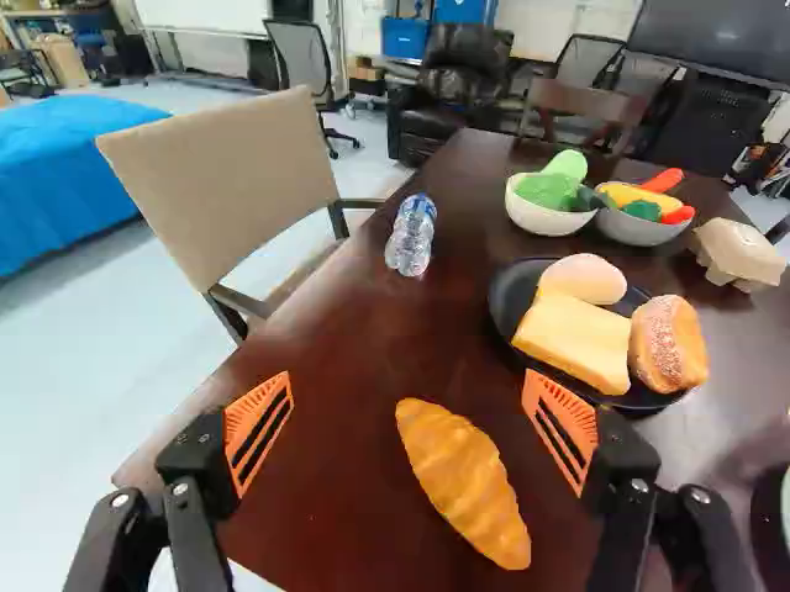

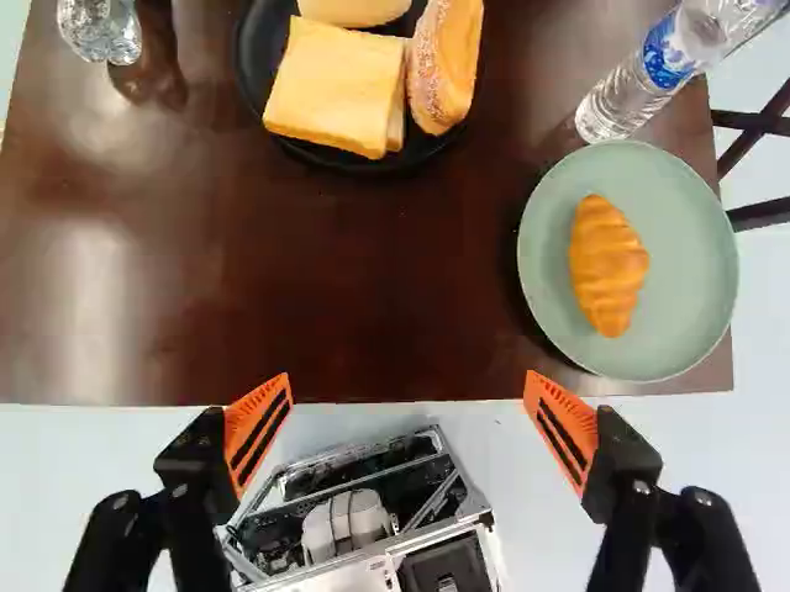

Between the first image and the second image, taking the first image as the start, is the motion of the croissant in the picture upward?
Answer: Yes
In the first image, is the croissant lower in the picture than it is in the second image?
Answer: Yes
